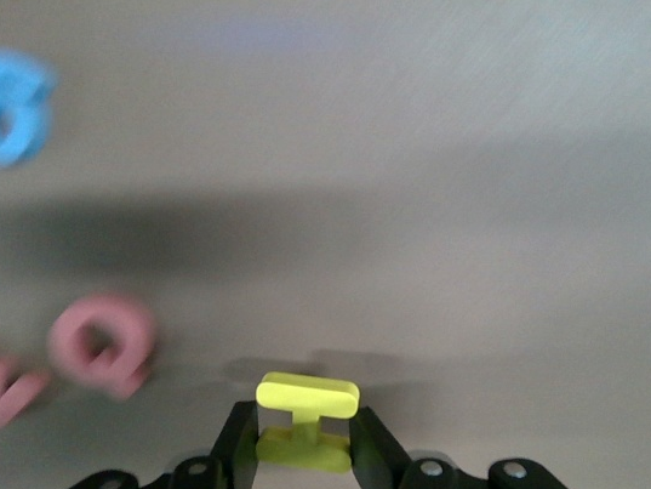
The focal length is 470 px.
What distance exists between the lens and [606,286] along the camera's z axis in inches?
6.47

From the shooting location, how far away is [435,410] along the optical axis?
17.7 centimetres

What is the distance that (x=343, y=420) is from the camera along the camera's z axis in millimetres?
166

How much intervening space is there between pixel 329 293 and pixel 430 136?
0.07 metres

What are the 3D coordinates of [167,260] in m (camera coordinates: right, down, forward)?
(-0.056, 0.006, 0.169)

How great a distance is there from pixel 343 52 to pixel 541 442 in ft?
0.53

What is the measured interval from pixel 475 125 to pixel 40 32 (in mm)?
145

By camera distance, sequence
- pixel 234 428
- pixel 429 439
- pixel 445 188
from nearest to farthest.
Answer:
pixel 234 428
pixel 445 188
pixel 429 439

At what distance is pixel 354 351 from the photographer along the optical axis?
173 mm

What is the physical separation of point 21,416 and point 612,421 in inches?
9.11

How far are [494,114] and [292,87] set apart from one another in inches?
2.63

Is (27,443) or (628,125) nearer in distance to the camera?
(628,125)

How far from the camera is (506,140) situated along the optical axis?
0.15 m

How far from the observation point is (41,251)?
0.559 feet

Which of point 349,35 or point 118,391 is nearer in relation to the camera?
point 349,35

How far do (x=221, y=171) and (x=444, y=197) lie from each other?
77mm

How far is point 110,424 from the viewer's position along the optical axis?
0.18m

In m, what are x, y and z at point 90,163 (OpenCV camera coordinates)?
(-0.081, -0.028, 0.163)

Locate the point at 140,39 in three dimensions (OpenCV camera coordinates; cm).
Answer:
(-6.0, -6.6, 15.4)

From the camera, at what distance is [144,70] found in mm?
156

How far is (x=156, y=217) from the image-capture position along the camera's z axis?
166mm

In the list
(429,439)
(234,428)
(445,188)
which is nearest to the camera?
(234,428)

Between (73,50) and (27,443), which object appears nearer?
(73,50)
